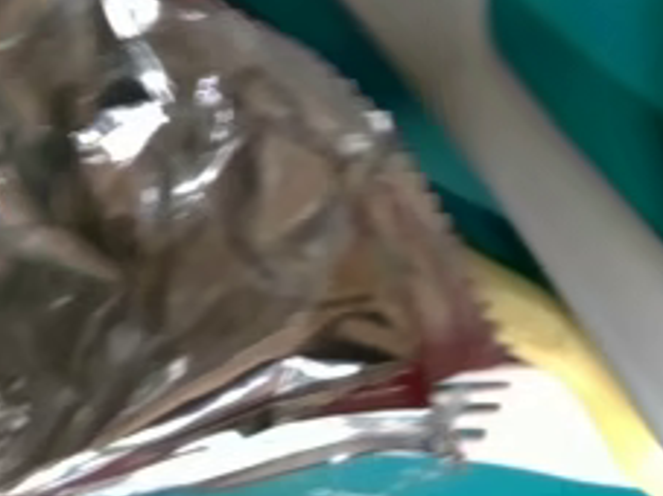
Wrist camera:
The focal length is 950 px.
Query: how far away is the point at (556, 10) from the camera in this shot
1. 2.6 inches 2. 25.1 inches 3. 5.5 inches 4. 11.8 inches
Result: 3. 5.5 inches
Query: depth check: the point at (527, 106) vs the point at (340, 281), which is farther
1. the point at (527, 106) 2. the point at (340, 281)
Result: 1. the point at (527, 106)
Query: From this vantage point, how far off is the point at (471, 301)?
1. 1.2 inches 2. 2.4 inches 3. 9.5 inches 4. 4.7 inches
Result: 4. 4.7 inches
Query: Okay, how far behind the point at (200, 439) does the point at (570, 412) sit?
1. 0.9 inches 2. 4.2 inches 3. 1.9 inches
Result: 3. 1.9 inches
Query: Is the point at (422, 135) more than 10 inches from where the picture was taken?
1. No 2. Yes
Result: 1. No
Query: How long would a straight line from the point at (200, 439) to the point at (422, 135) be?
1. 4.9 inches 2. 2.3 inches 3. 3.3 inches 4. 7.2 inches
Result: 2. 2.3 inches
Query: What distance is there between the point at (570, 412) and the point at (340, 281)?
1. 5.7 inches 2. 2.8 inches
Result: 2. 2.8 inches
